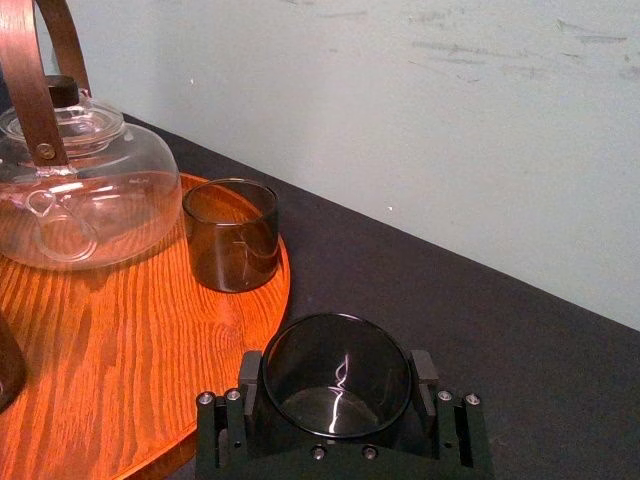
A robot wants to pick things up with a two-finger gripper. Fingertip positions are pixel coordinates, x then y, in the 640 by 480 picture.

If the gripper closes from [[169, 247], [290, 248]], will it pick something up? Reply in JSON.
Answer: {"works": true}

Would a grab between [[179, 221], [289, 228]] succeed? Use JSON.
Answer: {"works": true}

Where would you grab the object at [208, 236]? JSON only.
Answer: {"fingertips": [[167, 248], [292, 249]]}

